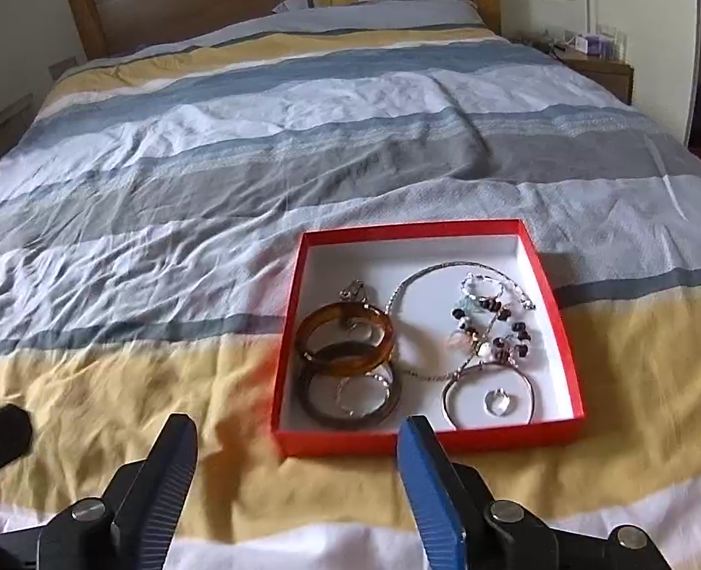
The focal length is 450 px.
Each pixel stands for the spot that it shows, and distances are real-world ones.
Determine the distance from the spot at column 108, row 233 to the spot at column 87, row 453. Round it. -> About 35 cm, straight-line.
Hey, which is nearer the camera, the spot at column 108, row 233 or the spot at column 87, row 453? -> Looks like the spot at column 87, row 453.
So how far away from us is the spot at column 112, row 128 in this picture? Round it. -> Roughly 97 cm.
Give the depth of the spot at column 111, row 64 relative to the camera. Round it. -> The depth is 140 cm.
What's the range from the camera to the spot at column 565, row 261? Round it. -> 39 cm.
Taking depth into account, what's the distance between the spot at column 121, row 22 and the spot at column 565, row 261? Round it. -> Roughly 204 cm.
